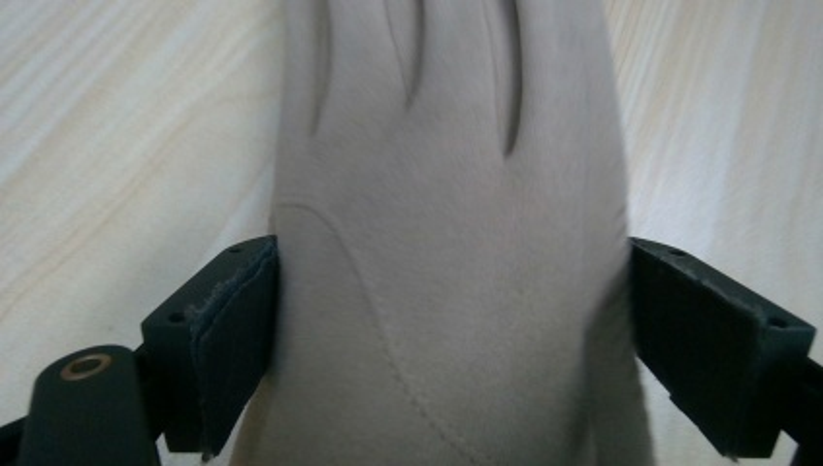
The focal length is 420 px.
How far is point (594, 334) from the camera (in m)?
0.089
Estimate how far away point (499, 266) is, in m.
0.090
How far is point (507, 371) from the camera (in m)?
0.083
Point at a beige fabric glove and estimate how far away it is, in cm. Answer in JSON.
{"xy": [455, 352], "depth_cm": 8.4}
